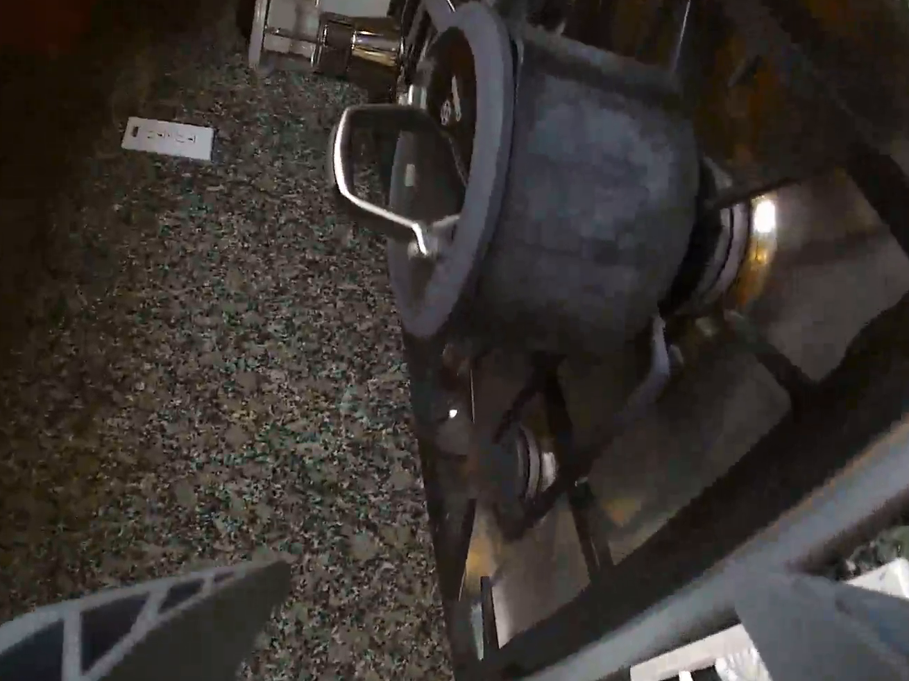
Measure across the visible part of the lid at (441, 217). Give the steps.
Actual size ≈ 14.6 cm
Edges: (421, 338), (477, 2)
Size in pixels = √((477 - 421)² + (338 - 2)²) = 341 px
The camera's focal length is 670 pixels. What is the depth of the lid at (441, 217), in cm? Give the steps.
Distance = focal length · actual size / size in pixels = 670 · 14.6 / 341 = 28.7 cm
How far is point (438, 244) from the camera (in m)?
0.284
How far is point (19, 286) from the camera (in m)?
0.650
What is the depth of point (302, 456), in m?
0.664
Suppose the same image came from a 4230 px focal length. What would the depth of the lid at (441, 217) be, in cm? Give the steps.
Distance = focal length · actual size / size in pixels = 4230 · 14.6 / 341 = 181.1 cm
